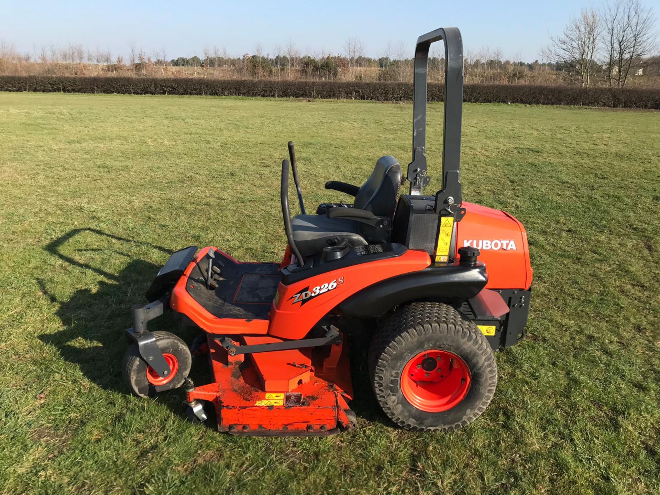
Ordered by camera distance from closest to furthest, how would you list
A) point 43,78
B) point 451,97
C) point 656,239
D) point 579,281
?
1. point 451,97
2. point 579,281
3. point 656,239
4. point 43,78

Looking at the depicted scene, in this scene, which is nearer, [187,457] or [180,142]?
[187,457]

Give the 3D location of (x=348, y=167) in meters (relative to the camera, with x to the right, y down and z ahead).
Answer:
(0.42, -1.81, 11.09)

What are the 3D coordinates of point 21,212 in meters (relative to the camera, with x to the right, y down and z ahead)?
(-4.55, -0.52, 7.25)

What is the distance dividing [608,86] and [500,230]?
4303cm

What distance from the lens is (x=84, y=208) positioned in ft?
24.9

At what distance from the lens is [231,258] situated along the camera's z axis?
4.25 m

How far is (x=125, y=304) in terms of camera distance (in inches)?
182

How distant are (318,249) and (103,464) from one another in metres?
1.81

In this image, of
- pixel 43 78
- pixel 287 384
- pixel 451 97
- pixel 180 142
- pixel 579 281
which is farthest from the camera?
pixel 43 78

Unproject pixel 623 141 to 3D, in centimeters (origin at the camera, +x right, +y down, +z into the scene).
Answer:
(891, -321, 1495)

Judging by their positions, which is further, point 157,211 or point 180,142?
point 180,142

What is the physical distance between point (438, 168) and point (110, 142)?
8.82 metres

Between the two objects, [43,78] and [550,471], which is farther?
[43,78]

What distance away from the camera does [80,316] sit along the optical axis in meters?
4.36

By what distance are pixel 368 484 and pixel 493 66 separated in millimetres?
48556

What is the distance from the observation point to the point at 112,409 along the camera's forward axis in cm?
320

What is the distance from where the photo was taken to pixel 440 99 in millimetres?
28891

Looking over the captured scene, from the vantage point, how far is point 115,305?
4.58 m

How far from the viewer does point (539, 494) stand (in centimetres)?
262

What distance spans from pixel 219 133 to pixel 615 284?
1275cm

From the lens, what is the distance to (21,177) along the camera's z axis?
370 inches

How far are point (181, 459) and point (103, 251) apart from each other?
3.74 m
